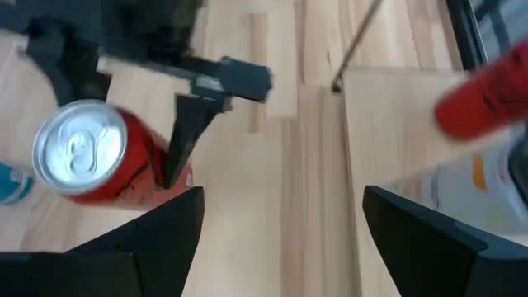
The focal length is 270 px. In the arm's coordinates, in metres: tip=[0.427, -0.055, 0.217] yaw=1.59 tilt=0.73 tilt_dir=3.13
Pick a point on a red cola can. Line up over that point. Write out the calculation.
Red cola can: pixel (100, 152)
Where the gripper would land: (266, 234)
Error right in the image ~ -0.100 m
Error up in the image ~ 0.031 m
Image right, in the arm's axes = (cos(yaw), sin(yaw)) = (cos(1.59), sin(1.59)) = (-0.019, 1.000)
Image up, in the arm's axes = (-sin(yaw), cos(yaw)) = (-1.000, -0.019)
Move = error right * image right + error up * image up = -0.100 * (-0.019, 1.000) + 0.031 * (-1.000, -0.019) = (-0.029, -0.101) m
Goal = tip + move = (0.427, -0.055) + (-0.029, -0.101) = (0.398, -0.156) m
Length of the move = sqrt((-0.029)**2 + (-0.101)**2) = 0.105 m
Lined up to begin with (within 0.02 m)? 0.105 >= 0.02, so no
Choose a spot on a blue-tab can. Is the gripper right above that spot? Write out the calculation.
Blue-tab can: pixel (17, 180)
Where the gripper would land: (266, 234)
Error right in the image ~ -0.282 m
Error up in the image ~ 0.055 m
Image right, in the arm's axes = (cos(yaw), sin(yaw)) = (cos(1.59), sin(1.59)) = (-0.019, 1.000)
Image up, in the arm's axes = (-sin(yaw), cos(yaw)) = (-1.000, -0.019)
Move = error right * image right + error up * image up = -0.282 * (-0.019, 1.000) + 0.055 * (-1.000, -0.019) = (-0.050, -0.283) m
Goal = tip + move = (0.427, -0.055) + (-0.050, -0.283) = (0.377, -0.338) m
Length of the move = sqrt((-0.050)**2 + (-0.283)**2) = 0.287 m
Lined up (within 0.02 m)? 0.287 >= 0.02, so no
